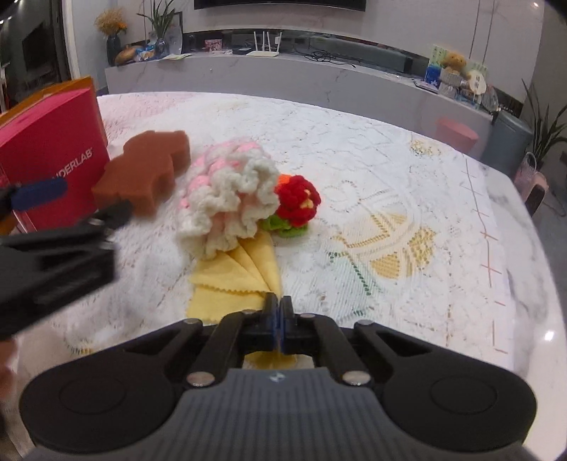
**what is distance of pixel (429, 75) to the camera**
1.189 metres.

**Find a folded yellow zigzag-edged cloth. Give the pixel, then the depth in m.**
(232, 280), 0.177 metres

